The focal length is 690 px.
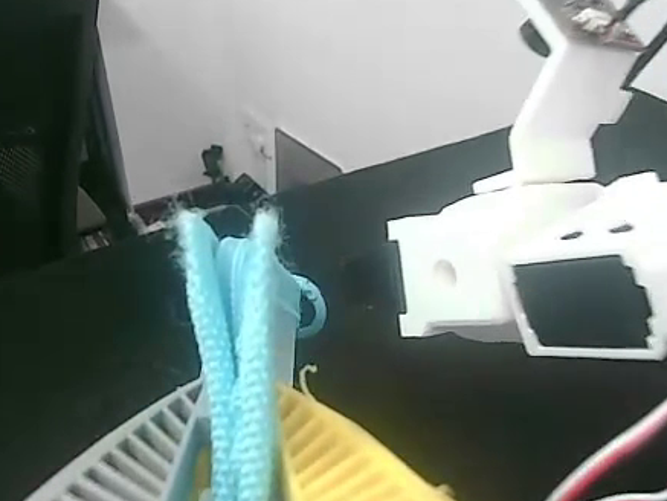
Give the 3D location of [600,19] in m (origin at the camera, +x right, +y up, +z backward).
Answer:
(0.073, 0.063, -0.196)

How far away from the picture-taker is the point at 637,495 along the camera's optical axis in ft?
1.097

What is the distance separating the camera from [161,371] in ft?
1.350

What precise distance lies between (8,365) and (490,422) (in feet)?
0.948

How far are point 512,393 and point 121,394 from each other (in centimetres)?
22.2

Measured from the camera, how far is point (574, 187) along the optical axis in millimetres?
213

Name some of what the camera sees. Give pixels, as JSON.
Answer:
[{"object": "plain white wall", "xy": [324, 11]}]

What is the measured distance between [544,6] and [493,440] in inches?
9.48

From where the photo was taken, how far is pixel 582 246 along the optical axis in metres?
0.185

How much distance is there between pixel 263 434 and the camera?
0.107 metres

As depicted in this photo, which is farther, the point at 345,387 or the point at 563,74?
the point at 345,387

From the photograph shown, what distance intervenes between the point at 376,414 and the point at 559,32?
0.244 meters

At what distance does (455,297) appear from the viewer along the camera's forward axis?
0.725ft

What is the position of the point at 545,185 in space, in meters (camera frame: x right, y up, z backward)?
(0.063, 0.019, -0.211)

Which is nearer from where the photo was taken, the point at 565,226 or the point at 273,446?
the point at 273,446

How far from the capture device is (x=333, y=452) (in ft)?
0.335

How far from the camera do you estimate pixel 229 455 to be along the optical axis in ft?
0.350

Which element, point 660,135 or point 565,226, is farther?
point 660,135
